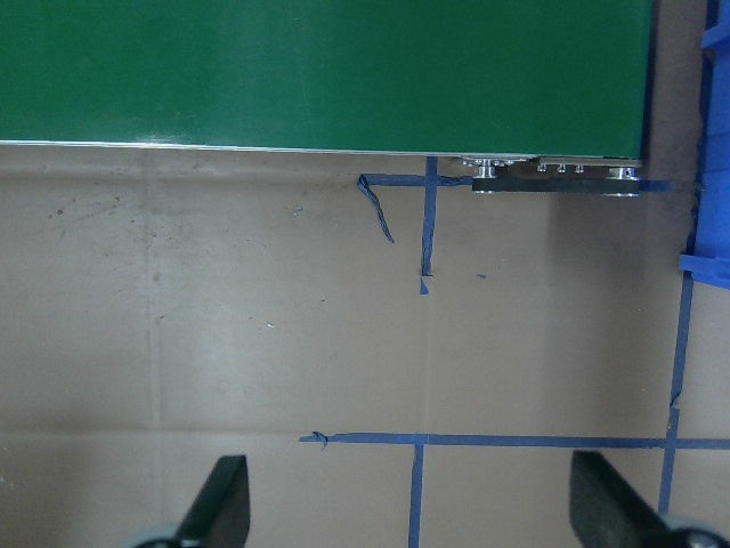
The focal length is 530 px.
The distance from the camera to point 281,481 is 50.4 centimetres.
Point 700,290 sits 48.3 centimetres from the camera.
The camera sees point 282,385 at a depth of 49.2 centimetres.
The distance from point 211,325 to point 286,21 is 26.5 centimetres.
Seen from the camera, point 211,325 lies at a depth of 48.5 centimetres.
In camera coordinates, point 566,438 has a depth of 49.9 centimetres.
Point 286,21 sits 38.6 centimetres from the camera.
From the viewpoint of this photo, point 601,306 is 48.4 centimetres away.
